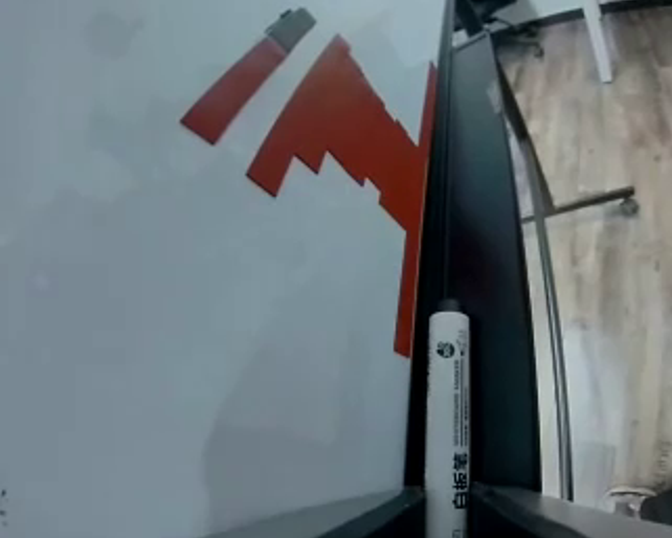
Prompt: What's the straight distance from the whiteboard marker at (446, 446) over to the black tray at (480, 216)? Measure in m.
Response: About 0.109 metres, straight-line.

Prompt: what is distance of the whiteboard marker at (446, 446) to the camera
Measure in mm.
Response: Roughly 91 millimetres.

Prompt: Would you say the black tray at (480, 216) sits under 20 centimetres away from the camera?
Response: Yes.

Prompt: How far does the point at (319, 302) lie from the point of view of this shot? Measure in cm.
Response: I'd estimate 9.8 centimetres.

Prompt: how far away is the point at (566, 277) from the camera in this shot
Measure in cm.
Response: I'd say 84.9 centimetres.

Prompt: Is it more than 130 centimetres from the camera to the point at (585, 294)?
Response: No.

